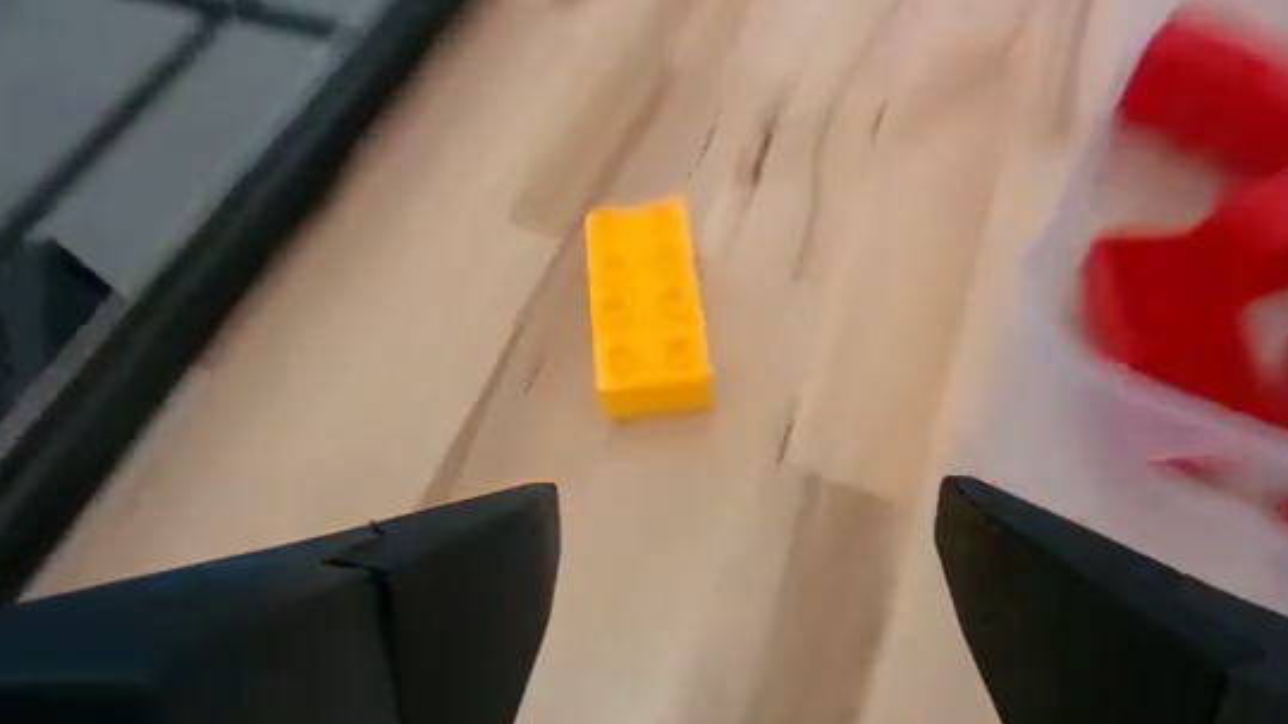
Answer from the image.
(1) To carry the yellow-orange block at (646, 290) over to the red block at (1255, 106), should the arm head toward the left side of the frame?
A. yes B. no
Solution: B
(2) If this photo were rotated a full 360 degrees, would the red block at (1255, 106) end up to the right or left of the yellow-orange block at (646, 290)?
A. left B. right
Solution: B
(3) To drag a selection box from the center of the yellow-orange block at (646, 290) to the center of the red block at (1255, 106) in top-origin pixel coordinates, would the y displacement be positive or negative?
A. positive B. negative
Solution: B
